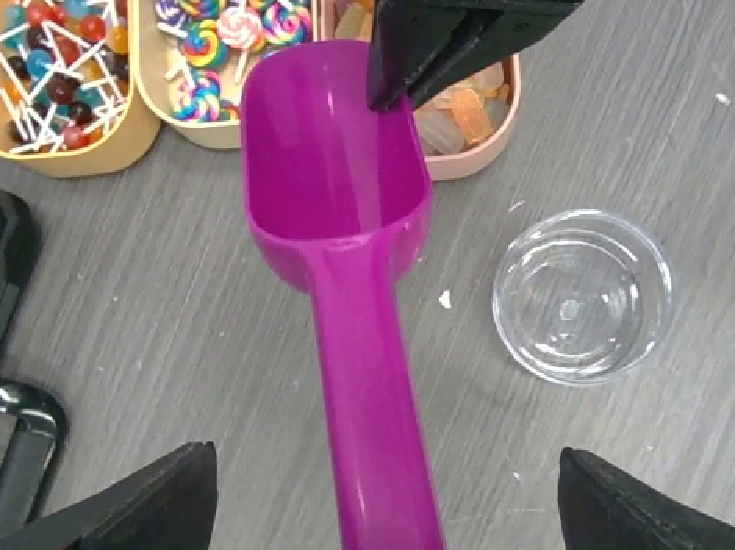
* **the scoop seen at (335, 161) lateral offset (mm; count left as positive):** 20
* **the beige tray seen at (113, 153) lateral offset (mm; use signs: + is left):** 156
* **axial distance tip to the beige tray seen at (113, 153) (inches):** 10.1
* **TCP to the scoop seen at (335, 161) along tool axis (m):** 0.135
